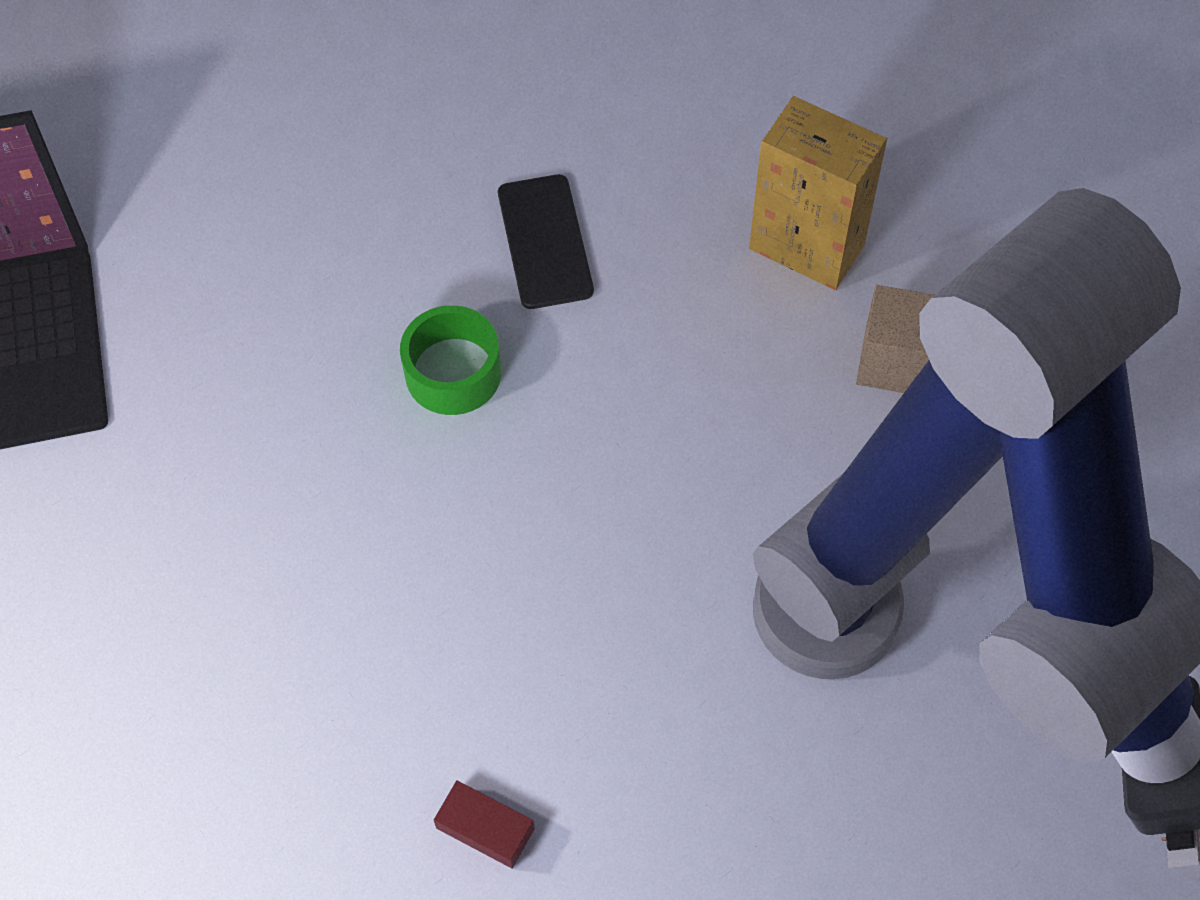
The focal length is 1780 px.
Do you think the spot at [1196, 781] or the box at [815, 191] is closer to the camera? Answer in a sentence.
Between the spot at [1196, 781] and the box at [815, 191], the lens is nearest to the spot at [1196, 781].

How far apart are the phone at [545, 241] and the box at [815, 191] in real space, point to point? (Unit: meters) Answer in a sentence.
The distance from the phone at [545, 241] to the box at [815, 191] is 0.29 metres.

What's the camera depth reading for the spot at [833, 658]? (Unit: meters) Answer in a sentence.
The distance between the lens and the spot at [833, 658] is 1.53 metres.

